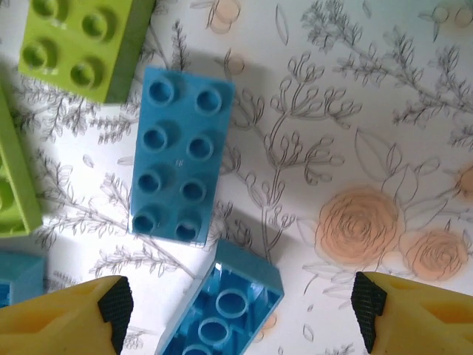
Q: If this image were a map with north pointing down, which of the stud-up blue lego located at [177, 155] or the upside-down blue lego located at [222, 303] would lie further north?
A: the upside-down blue lego
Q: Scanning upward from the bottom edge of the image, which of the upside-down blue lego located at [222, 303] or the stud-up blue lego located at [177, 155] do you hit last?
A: the stud-up blue lego
